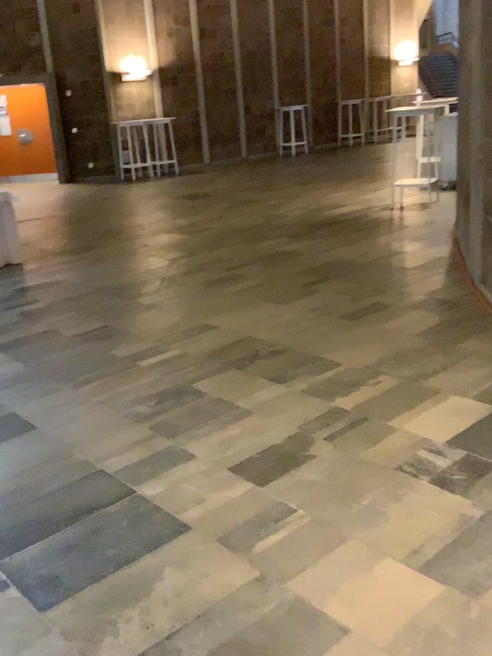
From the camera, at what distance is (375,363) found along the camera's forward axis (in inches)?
154

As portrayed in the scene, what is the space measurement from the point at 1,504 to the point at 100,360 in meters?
1.53

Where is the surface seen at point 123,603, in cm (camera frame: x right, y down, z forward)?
(-38, 84, 220)

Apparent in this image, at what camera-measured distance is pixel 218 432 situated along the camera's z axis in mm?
3246

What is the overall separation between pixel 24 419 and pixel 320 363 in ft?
5.27

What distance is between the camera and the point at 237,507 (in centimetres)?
265

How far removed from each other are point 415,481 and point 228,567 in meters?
0.84

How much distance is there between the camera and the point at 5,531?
261 cm

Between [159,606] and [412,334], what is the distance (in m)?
2.60

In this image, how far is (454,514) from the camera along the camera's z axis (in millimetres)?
2518

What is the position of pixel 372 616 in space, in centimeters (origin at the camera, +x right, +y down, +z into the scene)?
(36, 83, 207)

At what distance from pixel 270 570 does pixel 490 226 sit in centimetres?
296

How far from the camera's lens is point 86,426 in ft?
11.1

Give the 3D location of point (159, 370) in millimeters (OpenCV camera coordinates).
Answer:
(-495, 240, 4009)

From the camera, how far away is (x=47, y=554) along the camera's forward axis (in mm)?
2454

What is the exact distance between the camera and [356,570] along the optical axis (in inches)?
89.3

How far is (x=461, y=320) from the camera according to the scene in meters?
4.45
